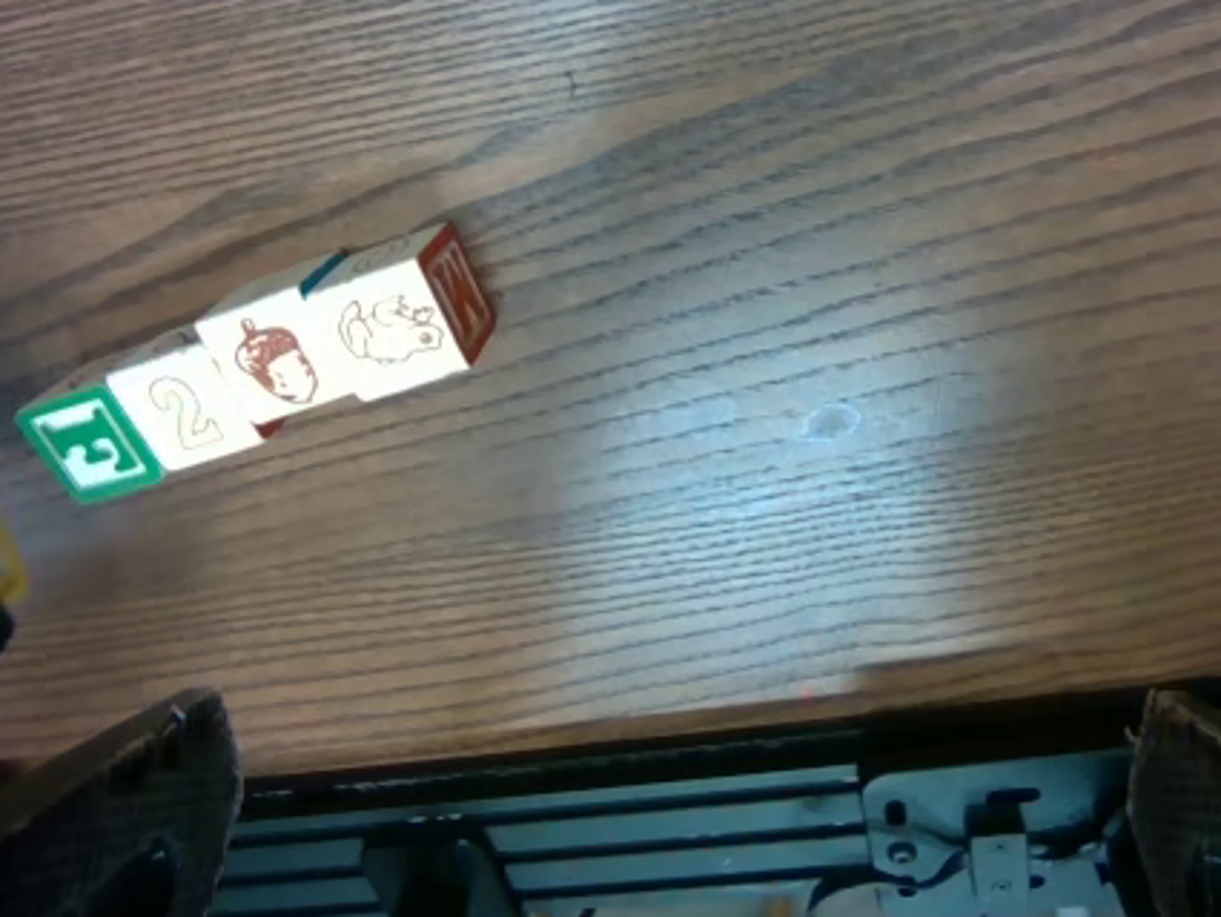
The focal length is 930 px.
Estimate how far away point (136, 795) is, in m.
0.078
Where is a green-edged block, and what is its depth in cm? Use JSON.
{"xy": [78, 431], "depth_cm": 23.8}
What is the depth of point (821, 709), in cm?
29.3
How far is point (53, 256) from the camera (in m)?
0.249
